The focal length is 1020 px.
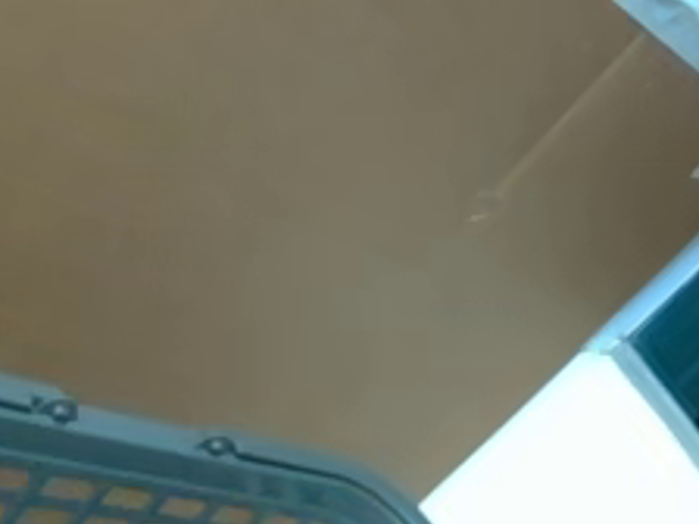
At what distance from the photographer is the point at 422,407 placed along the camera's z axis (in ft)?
2.699

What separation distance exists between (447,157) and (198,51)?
0.192 metres

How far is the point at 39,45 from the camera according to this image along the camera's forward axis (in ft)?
1.581

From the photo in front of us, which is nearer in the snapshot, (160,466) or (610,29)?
(160,466)

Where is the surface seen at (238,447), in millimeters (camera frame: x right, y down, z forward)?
(-59, 99, 541)

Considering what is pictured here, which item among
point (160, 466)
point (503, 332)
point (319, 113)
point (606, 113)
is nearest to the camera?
point (160, 466)

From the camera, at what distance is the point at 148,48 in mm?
505

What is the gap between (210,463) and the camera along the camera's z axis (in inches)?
20.80

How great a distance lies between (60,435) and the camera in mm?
467

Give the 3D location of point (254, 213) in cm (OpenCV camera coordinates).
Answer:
(-5.7, -2.9, 60.7)

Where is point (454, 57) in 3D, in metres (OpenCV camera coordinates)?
(0.060, -0.118, 0.587)

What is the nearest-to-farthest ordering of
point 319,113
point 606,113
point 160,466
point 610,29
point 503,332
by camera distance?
point 160,466 → point 319,113 → point 610,29 → point 606,113 → point 503,332

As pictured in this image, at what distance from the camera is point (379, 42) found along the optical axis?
0.560m

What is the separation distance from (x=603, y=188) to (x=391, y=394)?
225 millimetres

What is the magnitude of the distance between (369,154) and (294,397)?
8.54 inches

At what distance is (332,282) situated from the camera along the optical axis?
0.676 metres

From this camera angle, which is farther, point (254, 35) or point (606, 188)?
point (606, 188)

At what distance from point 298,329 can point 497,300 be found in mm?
162

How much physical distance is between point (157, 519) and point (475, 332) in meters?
0.325

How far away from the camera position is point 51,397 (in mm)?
460

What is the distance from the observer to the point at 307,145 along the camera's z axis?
58.8 cm

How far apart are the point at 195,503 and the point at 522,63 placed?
31.9 centimetres
